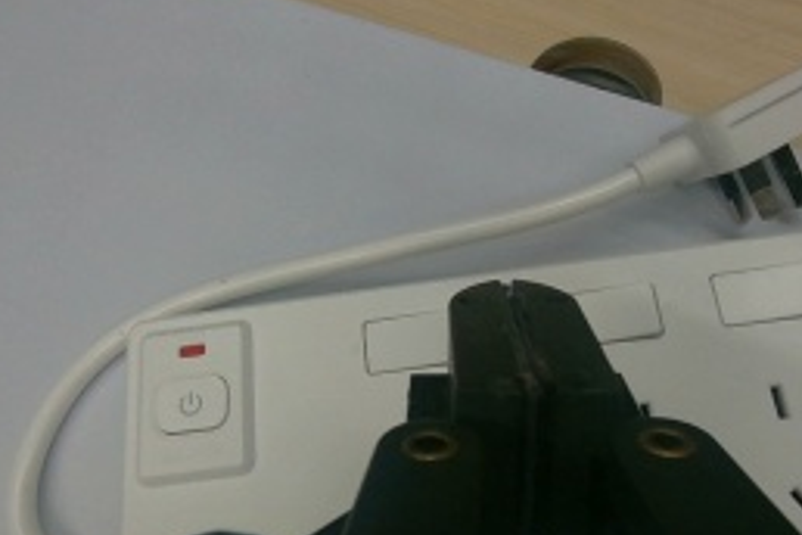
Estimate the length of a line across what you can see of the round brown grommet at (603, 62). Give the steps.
Real size ≈ 4.3 cm
Edge pixels: (547, 46), (658, 79)
Size in pixels = √((658 - 547)² + (79 - 46)²) = 116 px
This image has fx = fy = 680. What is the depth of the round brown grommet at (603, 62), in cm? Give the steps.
Distance = focal length × real size / size in pixels = 680 × 4.3 / 116 = 25.2 cm
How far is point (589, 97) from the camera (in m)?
0.219
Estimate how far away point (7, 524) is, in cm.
18.2
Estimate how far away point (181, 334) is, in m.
0.171
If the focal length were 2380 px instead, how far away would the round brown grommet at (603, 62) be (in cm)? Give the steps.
Distance = focal length × real size / size in pixels = 2380 × 4.3 / 116 = 88.2 cm
